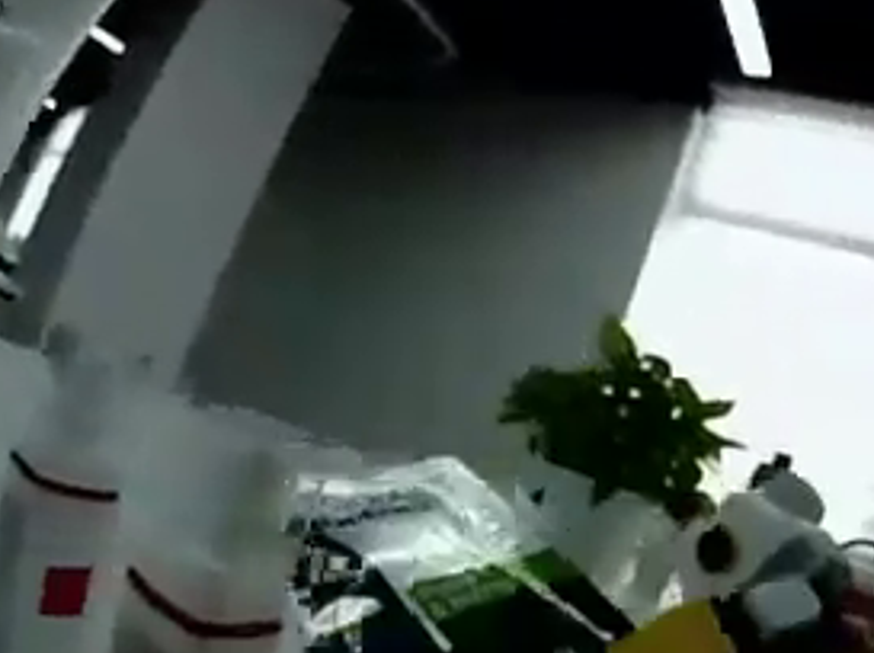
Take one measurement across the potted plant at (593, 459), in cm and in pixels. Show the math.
Real span ≈ 29.2 cm
Edge pixels: (543, 507), (681, 379)
Apparent span = sqrt((681 - 543)^2 + (507 - 379)^2) = 188 px
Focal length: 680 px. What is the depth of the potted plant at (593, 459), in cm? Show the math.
Depth = focal length * real span / apparent span = 680 * 29.2 / 188 = 105.6 cm
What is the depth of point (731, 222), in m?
2.549
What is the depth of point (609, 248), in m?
2.716
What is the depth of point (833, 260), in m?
2.319
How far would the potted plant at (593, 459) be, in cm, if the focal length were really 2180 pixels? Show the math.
Depth = focal length * real span / apparent span = 2180 * 29.2 / 188 = 338.6 cm
